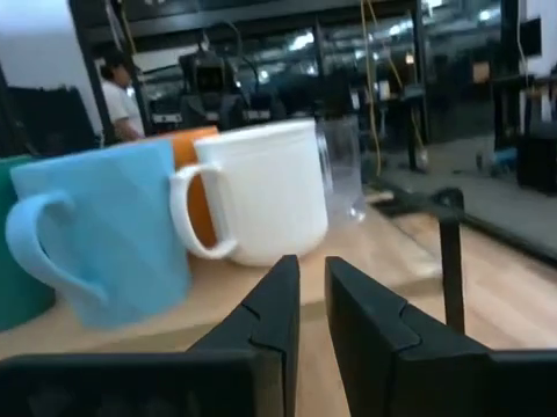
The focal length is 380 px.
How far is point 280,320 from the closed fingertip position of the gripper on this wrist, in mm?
43

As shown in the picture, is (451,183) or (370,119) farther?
(370,119)

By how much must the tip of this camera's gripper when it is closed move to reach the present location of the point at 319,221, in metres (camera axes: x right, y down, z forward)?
(0.016, -0.009, 0.153)

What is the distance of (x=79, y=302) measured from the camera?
8.32 inches

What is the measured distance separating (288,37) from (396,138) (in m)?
1.766

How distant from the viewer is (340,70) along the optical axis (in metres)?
4.323

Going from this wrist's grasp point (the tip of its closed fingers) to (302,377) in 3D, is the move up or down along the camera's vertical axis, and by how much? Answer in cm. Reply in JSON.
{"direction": "down", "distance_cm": 14.2}

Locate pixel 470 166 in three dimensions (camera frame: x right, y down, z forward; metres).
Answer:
(2.274, -0.503, 4.432)

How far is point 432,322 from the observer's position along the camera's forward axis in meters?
0.069

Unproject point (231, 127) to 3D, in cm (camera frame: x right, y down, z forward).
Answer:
(-6.7, -11.5, 54.0)

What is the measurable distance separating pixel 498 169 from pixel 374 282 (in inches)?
184.10

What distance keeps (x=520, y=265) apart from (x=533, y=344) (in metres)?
0.167

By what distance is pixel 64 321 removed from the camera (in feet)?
0.785

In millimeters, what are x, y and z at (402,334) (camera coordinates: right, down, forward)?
(21, 22, 65)

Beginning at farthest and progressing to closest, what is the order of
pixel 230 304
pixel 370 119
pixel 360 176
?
pixel 370 119 → pixel 360 176 → pixel 230 304

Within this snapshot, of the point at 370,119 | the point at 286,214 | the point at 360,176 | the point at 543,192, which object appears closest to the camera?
the point at 286,214

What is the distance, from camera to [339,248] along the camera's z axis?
270mm

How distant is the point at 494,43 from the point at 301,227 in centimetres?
463.9

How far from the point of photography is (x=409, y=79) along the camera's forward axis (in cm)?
435.2

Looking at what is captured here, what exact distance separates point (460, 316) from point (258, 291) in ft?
0.604

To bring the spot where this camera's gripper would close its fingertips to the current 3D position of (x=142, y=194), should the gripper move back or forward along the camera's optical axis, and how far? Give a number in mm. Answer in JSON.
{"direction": "forward", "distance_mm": 96}

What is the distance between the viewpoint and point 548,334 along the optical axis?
0.353m

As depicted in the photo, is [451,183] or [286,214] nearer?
[286,214]

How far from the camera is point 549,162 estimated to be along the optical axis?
308.0 cm

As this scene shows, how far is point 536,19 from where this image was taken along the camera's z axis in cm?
349.1

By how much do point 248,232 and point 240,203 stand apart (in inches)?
0.78

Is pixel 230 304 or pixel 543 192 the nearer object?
pixel 230 304
